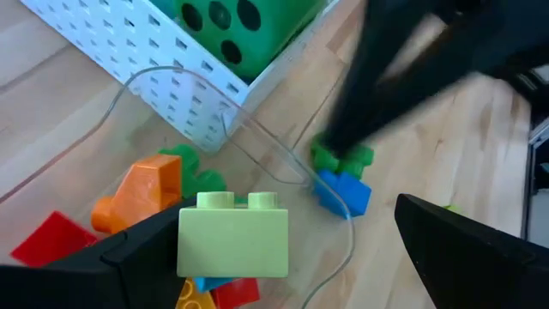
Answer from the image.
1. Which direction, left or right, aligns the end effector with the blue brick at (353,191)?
right
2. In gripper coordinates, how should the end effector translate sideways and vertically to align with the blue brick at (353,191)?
7cm to the right / 7cm down
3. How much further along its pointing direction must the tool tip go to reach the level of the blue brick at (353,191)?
16cm
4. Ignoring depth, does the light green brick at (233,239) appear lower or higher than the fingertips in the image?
lower
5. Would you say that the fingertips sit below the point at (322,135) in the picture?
yes
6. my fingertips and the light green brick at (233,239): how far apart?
4cm
